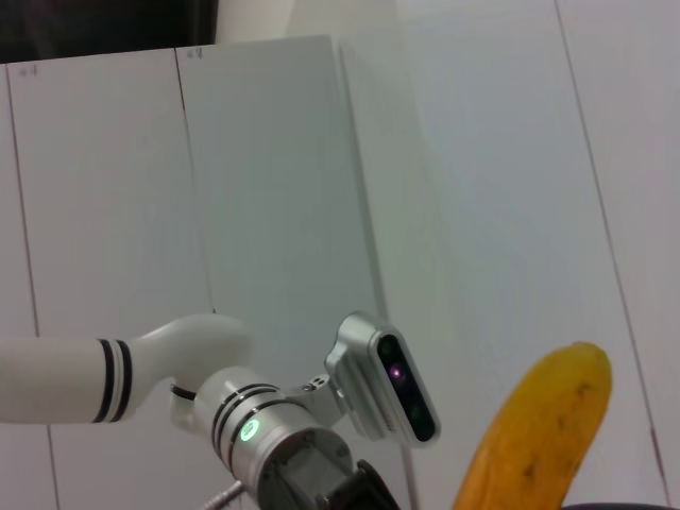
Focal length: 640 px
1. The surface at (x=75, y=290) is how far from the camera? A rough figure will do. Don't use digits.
five feet
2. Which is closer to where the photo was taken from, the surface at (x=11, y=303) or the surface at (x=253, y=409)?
the surface at (x=253, y=409)
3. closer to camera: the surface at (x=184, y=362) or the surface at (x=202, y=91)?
the surface at (x=184, y=362)
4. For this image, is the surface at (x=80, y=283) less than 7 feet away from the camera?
yep
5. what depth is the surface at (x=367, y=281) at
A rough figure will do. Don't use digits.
five feet
